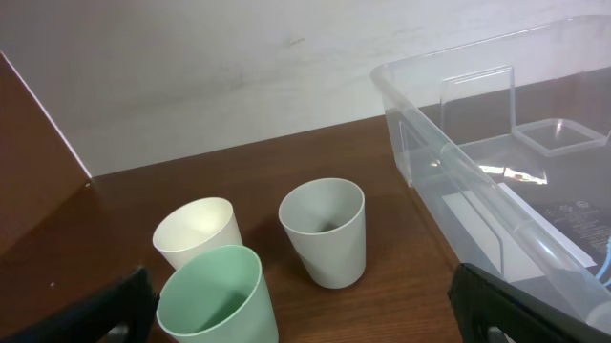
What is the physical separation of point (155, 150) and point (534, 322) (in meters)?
0.712

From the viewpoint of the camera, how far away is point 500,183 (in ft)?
1.179

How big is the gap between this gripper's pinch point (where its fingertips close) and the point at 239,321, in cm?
12.8

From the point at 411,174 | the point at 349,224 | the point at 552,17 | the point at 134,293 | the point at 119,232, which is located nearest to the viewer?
the point at 134,293

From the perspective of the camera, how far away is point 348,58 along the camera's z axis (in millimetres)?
561

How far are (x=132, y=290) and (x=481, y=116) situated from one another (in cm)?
46.7

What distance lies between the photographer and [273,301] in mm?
299

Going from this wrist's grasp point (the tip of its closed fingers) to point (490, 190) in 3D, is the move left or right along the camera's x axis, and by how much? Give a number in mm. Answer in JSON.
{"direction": "right", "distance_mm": 103}

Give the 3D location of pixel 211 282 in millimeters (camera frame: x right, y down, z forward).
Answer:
(-80, 93, 262)

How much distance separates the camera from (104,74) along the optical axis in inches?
23.05

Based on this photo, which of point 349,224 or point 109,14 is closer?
point 349,224

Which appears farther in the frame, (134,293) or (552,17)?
(552,17)

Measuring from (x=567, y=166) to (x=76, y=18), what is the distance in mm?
777

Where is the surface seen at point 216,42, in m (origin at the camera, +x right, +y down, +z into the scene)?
(-0.161, -0.233, 0.552)

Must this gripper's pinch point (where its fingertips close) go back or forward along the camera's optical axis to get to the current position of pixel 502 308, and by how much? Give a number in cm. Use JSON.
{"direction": "back", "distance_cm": 2.3}

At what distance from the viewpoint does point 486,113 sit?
0.429 m

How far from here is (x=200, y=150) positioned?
0.662 metres

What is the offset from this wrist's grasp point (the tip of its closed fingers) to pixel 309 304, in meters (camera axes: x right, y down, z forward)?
(0.004, 0.089, 0.192)

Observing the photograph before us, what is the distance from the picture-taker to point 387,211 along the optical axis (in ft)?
1.219

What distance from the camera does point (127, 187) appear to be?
0.610 metres

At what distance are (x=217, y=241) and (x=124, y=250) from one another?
0.243m

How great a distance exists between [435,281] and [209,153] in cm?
51.3

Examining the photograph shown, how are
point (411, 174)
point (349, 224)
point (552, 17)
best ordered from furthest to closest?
point (552, 17) → point (411, 174) → point (349, 224)

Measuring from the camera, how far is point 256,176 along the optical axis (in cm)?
52.2

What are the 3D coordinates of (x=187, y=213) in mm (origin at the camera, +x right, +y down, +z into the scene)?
(-124, 43, 323)

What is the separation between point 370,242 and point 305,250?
0.103 m

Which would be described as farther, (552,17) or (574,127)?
(552,17)
